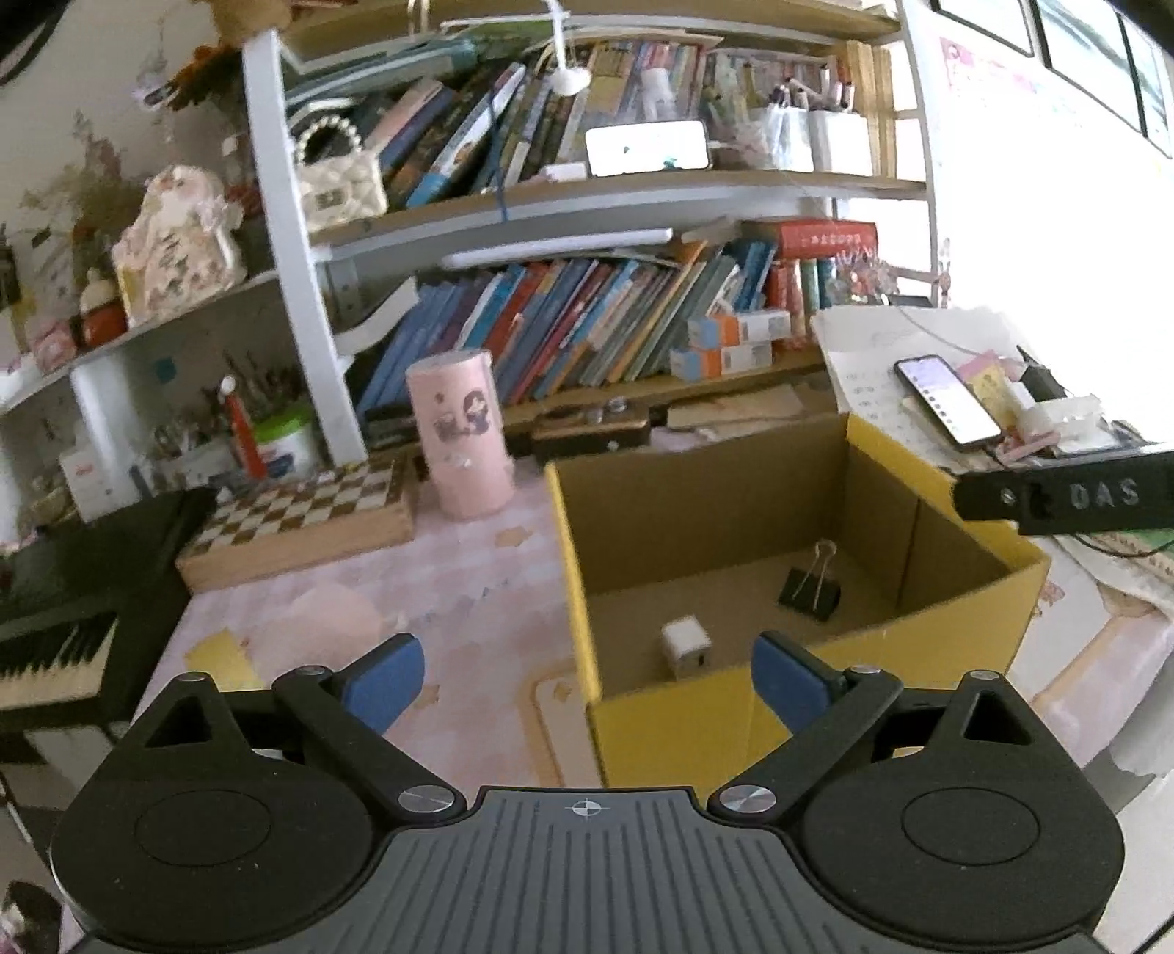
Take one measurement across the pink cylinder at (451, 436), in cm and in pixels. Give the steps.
Actual size ≈ 8.2 cm
Edges: (422, 443), (501, 426)
Size in the image = √((501 - 422)² + (443 - 426)²) = 81 px
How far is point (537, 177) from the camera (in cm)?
58.7
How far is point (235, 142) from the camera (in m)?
0.501
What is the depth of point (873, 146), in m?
0.655
